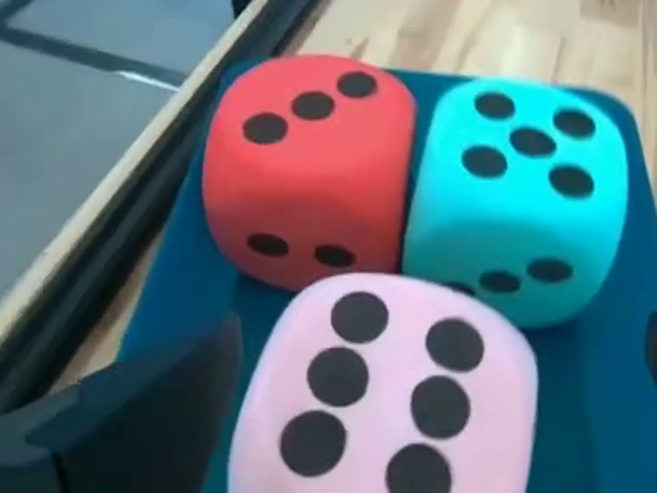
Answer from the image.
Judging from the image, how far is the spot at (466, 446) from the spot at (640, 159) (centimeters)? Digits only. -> 15.0
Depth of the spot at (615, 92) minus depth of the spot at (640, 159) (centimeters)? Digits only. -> 12.0
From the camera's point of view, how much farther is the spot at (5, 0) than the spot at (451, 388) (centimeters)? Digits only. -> 175.6
